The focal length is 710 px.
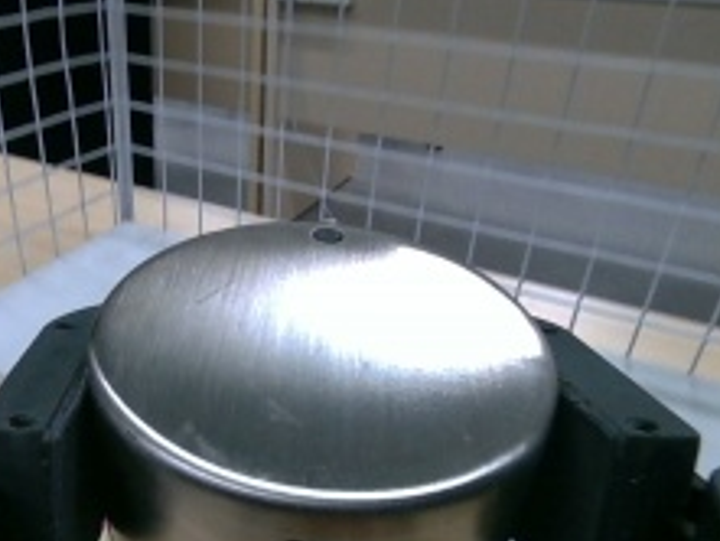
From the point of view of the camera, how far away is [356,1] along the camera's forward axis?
1.546 meters

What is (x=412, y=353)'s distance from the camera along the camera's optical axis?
0.072 meters

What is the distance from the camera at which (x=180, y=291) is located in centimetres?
7.6

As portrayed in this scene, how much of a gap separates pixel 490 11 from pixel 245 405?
1503 millimetres

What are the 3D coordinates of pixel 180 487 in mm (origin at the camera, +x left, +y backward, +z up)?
(15, -55, -18)

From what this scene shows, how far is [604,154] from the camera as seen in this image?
1.482m

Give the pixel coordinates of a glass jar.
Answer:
[320,409]

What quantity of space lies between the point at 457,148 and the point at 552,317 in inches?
48.10

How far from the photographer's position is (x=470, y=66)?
59.13 inches

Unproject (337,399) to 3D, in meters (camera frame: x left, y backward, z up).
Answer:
(0.002, -0.064, -0.012)

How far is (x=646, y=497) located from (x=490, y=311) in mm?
23

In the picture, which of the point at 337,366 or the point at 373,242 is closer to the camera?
the point at 337,366

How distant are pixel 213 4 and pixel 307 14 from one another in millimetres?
244

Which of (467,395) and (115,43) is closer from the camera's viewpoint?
(467,395)

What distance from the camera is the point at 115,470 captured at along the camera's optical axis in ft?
0.203

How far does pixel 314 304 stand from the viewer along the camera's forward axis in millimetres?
77

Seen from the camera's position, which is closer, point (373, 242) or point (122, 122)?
point (373, 242)

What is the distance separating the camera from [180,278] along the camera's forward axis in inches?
3.10
